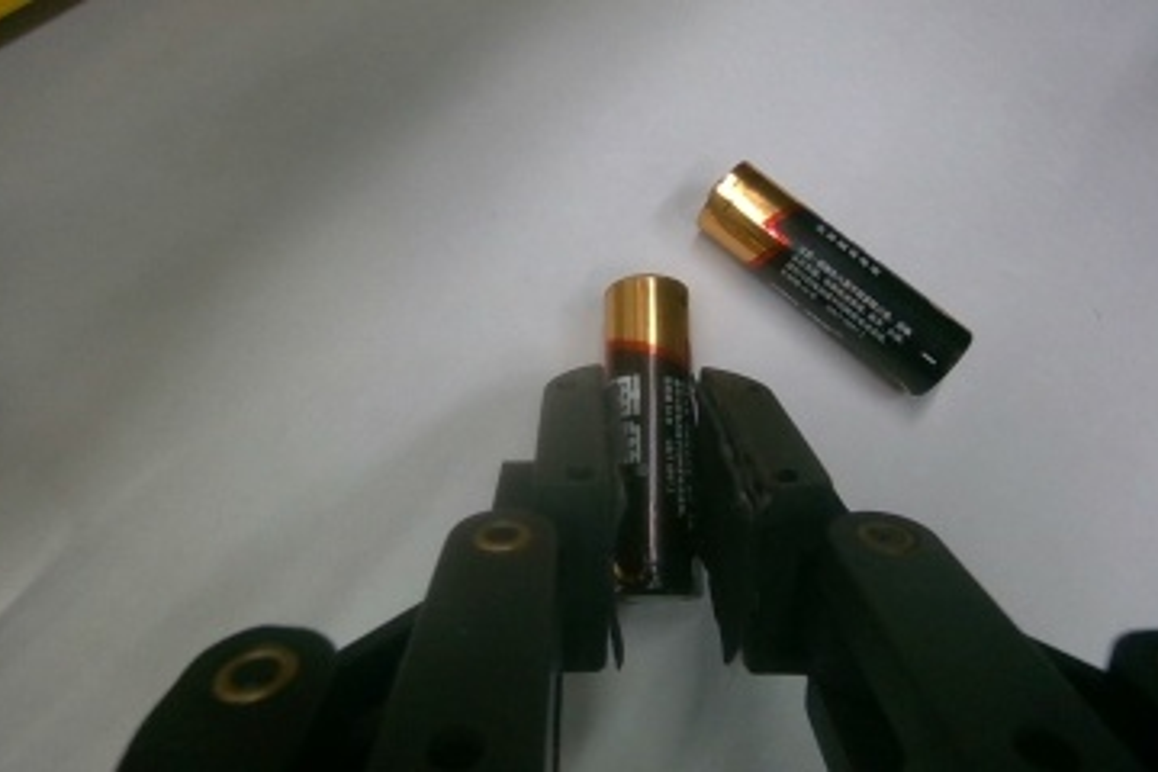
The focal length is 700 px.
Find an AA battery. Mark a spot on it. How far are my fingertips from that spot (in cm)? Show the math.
Where the fingertips would meet: pixel (641, 432), depth ≈ 11.4 cm
AA battery: pixel (812, 265), depth ≈ 11.8 cm
Forward = object depth - fingertip depth = 11.8 - 11.4 = 0.4 cm
Right of the fingertips ≈ 2.9 cm
Down from the fingertips ≈ -2.8 cm
Total distance = √(forward² + right² + down²) = √(0.4² + 2.9² + (-2.8)²) = 4.1 cm
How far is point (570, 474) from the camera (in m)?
0.077
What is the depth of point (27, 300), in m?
0.113
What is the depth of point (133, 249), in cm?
11.8
